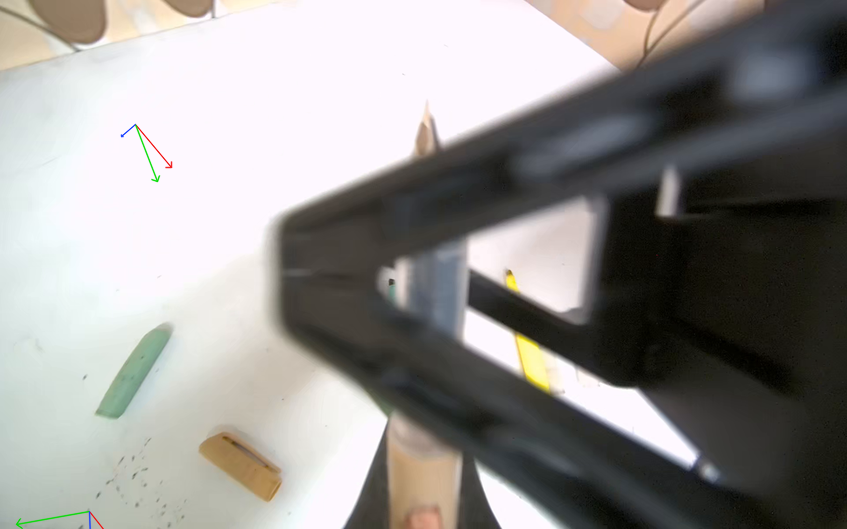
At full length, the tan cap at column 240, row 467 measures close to 5.8cm.
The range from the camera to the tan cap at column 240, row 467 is 19.3cm.
